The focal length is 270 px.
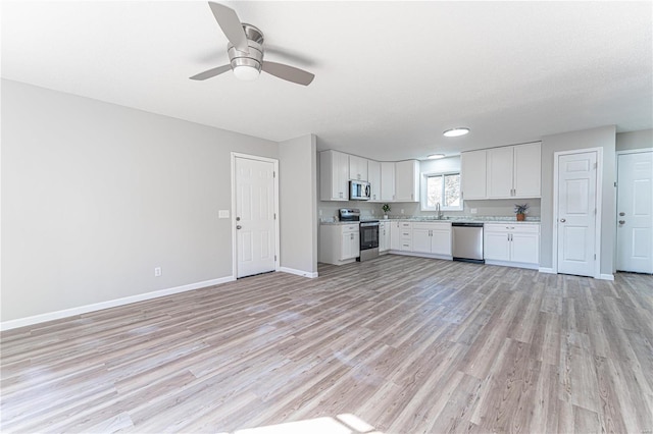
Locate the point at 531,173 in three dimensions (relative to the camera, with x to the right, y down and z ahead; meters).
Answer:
(3.94, -0.83, 5.23)

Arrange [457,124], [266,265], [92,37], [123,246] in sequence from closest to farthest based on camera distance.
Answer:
[92,37], [123,246], [457,124], [266,265]

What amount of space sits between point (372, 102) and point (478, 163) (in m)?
3.73

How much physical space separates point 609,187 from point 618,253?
4.72 ft

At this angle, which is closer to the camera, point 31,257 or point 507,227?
point 31,257

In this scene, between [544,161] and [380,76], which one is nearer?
[380,76]

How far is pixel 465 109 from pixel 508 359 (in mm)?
2915

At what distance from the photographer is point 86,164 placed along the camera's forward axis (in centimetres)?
313

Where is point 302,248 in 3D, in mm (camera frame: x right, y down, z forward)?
(-427, 554, 4848)

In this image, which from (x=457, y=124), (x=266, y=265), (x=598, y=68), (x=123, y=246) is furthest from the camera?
(x=266, y=265)

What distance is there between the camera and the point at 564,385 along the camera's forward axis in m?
1.78

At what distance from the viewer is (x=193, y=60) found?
7.89ft

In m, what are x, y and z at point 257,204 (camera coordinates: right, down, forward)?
(-1.23, -0.23, 4.85)

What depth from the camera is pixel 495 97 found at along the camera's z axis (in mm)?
3168

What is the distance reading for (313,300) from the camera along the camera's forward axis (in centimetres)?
352

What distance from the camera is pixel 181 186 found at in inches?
153

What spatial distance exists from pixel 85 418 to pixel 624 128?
7.31 metres

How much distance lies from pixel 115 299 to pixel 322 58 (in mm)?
3621

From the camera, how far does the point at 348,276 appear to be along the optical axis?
4.76 m

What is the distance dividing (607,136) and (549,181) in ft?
3.18

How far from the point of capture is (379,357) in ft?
7.10

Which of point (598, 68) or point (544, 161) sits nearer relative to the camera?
point (598, 68)

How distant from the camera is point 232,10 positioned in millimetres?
1548
